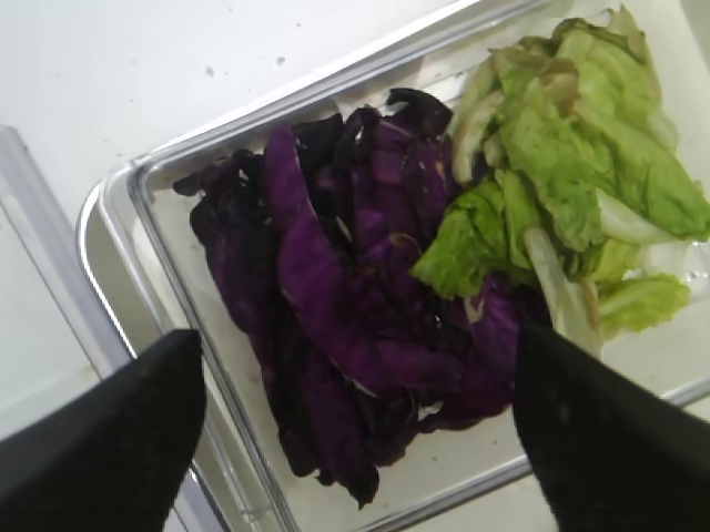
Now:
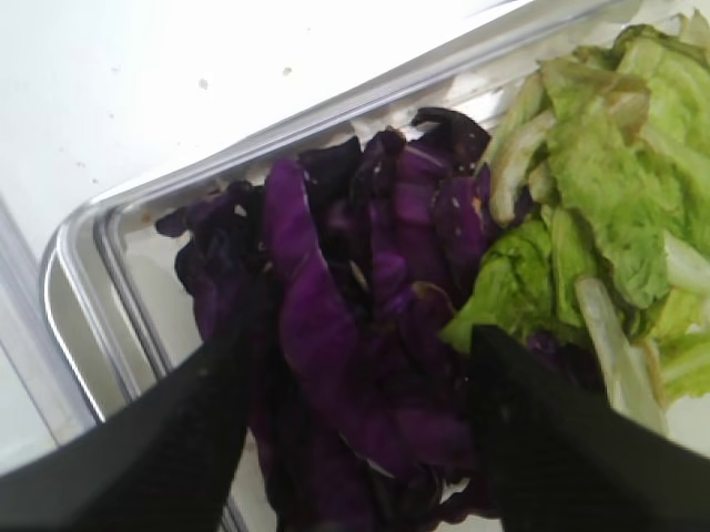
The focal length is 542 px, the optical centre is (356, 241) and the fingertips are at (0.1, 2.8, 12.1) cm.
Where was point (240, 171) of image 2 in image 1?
[243, 140]
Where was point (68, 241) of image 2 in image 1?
[105, 194]
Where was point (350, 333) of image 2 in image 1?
[336, 270]
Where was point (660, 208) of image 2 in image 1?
[594, 171]
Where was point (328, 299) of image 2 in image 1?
[317, 242]
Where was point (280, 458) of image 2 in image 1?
[280, 379]
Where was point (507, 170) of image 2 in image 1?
[465, 139]
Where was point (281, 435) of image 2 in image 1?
[281, 359]
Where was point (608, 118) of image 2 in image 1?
[544, 94]
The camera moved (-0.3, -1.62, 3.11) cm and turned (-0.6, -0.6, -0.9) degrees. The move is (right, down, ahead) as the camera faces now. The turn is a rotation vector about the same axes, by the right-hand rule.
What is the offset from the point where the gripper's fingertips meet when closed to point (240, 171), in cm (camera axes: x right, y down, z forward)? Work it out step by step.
In image 1: (243, 140)
Lens distortion: small
Without the rotation = (243, 140) rotated by (0.6, 0.6, 0.9) degrees = (250, 133)
Parallax in y = 133 − 171 = -38 px
Pixels from centre = 133 − 241 = -108 px
Depth = (focal length × move down − pixels from centre × move ahead) / parallax = (542 × (-1.62) − (-108) × 3.11) / (-38) = (-878.04 − (-335.88)) / (-38) = -542.16 / (-38) = 14.3 cm
Right of the camera = (x − centre x) × depth / focal length = (240 − 356) × 14.3 / 542 = -3.1 cm
Down from the camera = (y − centre y) × depth / focal length = (171 − 241) × 14.3 / 542 = -1.8 cm
From the fingertips = (right, down, depth) − fingertips = (-3.1, -1.8, 14.3) − (0.1, 2.8, 12.1) = (-3.2, -4.6, 2.2) cm
Would closing now pinch that exact spot? no
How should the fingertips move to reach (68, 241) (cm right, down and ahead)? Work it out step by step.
In image 1: (105, 194)
Lens distortion: small
Without the rotation = (105, 194) rotated by (0.6, 0.6, 0.9) degrees = (112, 185)
Parallax in y = 185 − 241 = -56 px
Pixels from centre = 185 − 241 = -56 px
Depth = (focal length × move down − pixels from centre × move ahead) / parallax = (542 × (-1.62) − (-56) × 3.11) / (-56) = (-878.04 − (-174.16)) / (-56) = -703.88 / (-56) = 12.6 cm
Right of the camera = (x − centre x) × depth / focal length = (68 − 356) × 12.6 / 542 = -6.7 cm
Down from the camera = (y − centre y) × depth / focal length = (241 − 241) × 12.6 / 542 = 0.0 cm
From the fingertips = (right, down, depth) − fingertips = (-6.7, 0.0, 12.6) − (0.1, 2.8, 12.1) = (-6.8, -2.8, 0.5) cm
Would closing now pinch that exact spot? no
